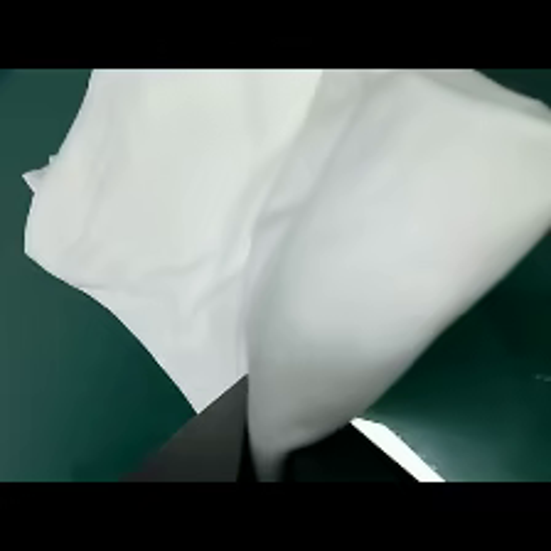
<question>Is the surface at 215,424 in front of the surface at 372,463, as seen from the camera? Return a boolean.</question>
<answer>False</answer>
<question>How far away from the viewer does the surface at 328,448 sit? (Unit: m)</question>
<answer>0.116 m</answer>
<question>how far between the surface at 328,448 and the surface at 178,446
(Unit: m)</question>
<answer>0.032 m</answer>
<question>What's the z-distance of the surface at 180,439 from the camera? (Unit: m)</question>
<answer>0.120 m</answer>
